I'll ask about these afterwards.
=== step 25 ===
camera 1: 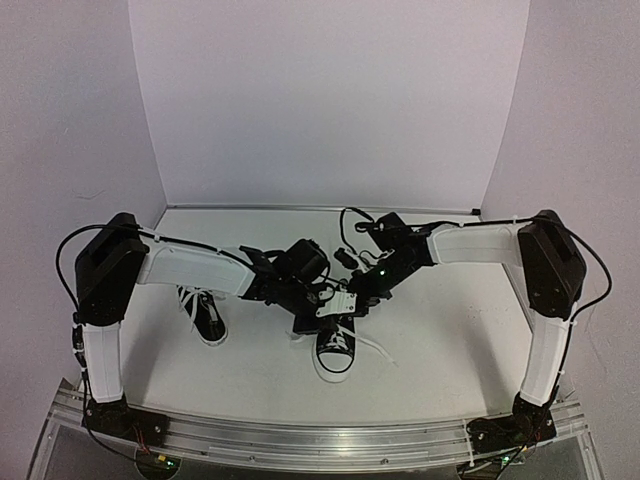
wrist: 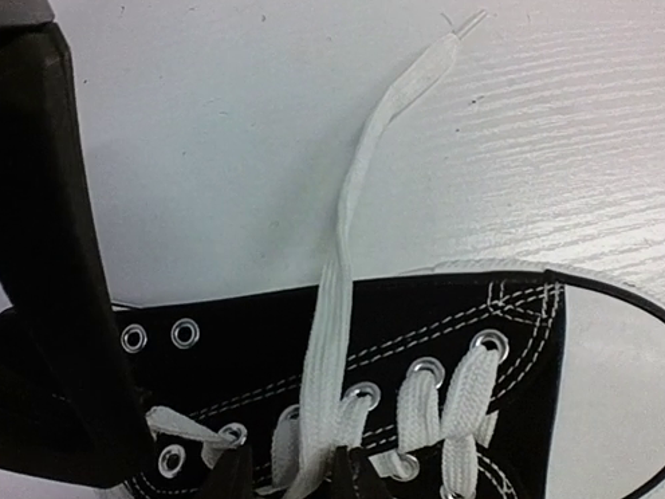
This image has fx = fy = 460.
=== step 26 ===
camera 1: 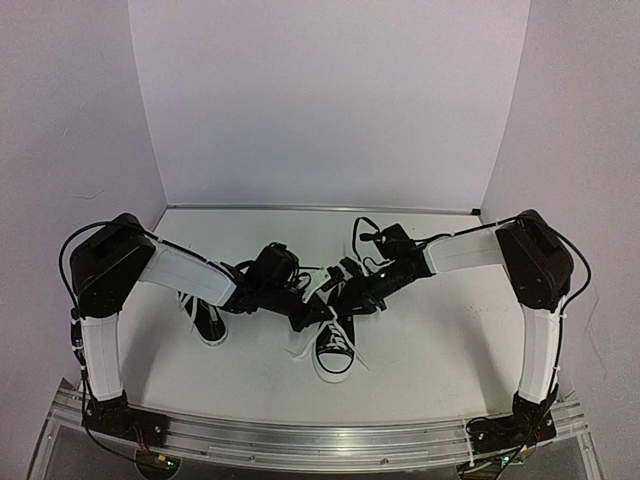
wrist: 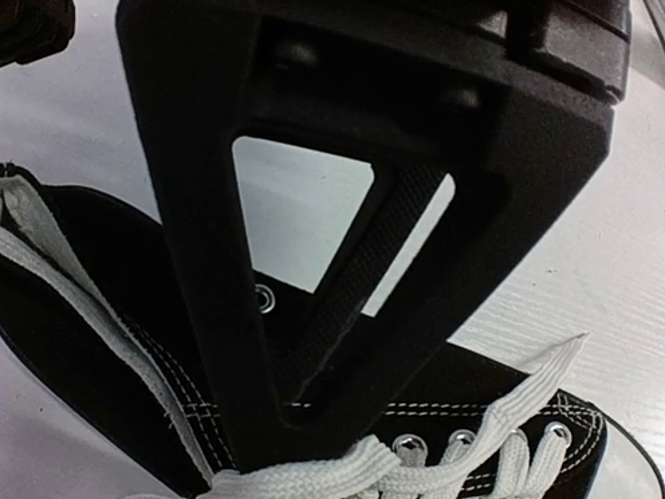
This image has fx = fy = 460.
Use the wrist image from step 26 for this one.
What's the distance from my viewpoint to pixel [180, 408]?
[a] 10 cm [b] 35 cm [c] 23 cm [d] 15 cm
[a]
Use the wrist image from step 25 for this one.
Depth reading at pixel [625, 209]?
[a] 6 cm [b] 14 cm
[b]
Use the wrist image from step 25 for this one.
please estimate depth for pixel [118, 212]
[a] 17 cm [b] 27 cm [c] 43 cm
[a]
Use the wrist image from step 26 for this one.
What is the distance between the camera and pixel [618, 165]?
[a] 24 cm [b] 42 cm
[a]
